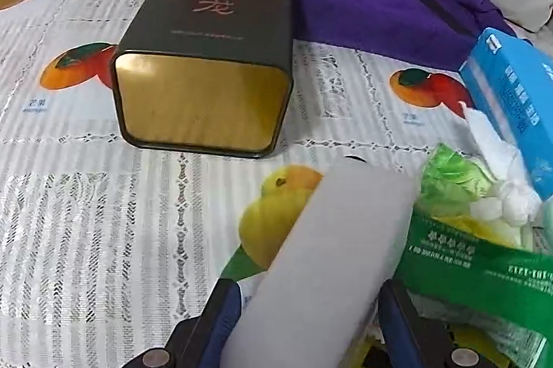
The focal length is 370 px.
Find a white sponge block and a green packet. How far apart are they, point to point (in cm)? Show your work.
White sponge block: at (290, 349), depth ≈ 8.7 cm
Green packet: at (524, 298), depth ≈ 11.1 cm
Difference in the image plane ≈ 8.2 cm
Depth difference = 11.1 − 8.7 = 2.4 cm
Distance = √(difference in the image plane² + depth difference²) = √(8.2² + 2.4²) = 8.5 cm
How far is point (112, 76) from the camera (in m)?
0.136
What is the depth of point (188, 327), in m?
0.084
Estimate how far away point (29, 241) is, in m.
0.132
